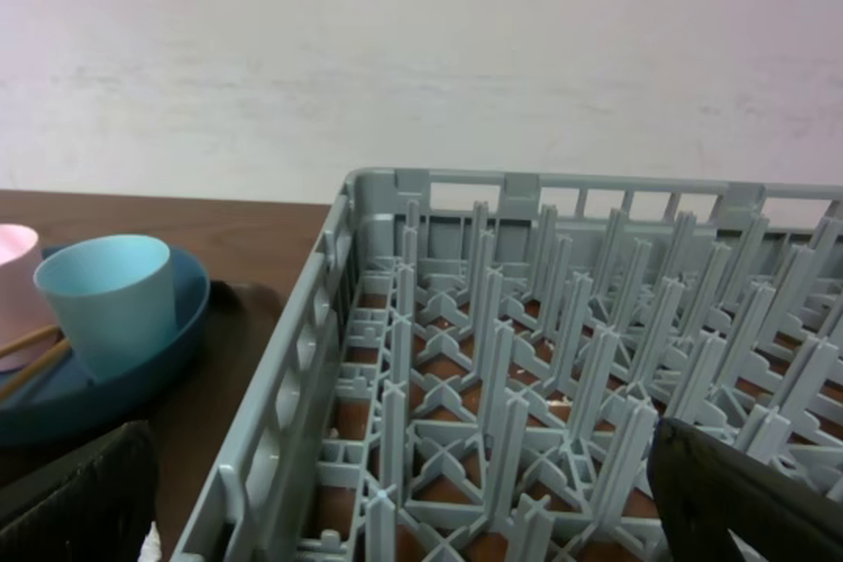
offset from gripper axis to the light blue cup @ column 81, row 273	left: 7.9 inches, down: 2.4 inches
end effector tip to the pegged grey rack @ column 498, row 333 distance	7.1 inches
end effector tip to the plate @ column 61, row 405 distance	10.1 inches
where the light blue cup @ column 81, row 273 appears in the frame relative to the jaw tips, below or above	above
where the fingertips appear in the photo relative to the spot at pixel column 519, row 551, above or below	above
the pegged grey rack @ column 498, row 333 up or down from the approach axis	down
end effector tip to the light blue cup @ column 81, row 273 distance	12.1 inches
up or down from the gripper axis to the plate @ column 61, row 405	down
